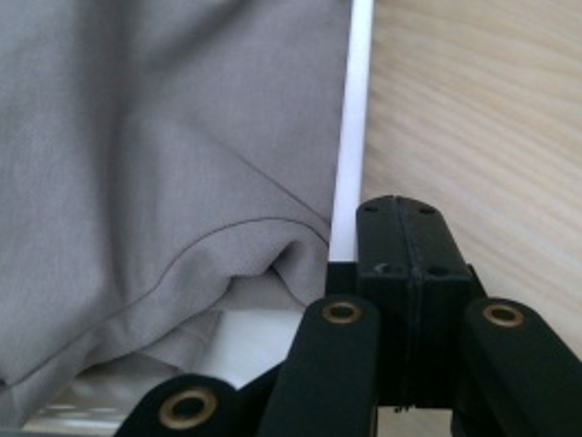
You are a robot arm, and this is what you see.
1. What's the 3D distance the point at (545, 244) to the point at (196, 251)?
Going straight from the point at (545, 244) to the point at (196, 251) covers 130 mm.
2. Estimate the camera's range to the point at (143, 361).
Along the camera's viewing axis, the point at (143, 361) is 178 mm out.
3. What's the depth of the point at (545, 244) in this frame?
In camera coordinates, the point at (545, 244) has a depth of 170 mm.
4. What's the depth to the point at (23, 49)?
The distance from the camera to the point at (23, 49) is 193 mm.
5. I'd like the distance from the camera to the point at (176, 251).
The distance between the lens and the point at (176, 251) is 181 mm.
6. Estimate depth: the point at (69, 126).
The point at (69, 126) appears at a camera distance of 189 mm.
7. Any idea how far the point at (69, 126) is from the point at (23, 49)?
The direct distance between the point at (69, 126) and the point at (23, 49) works out to 36 mm.
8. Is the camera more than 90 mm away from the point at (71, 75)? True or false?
true
